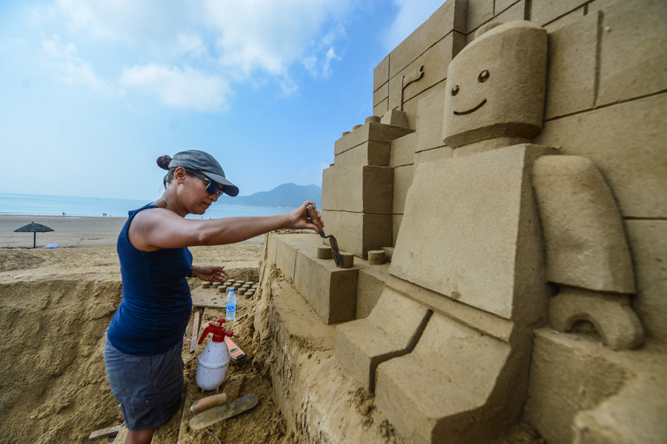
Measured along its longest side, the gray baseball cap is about 10.0 in.
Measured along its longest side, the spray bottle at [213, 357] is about 12.2 in.
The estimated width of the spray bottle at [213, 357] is 4.9 in.
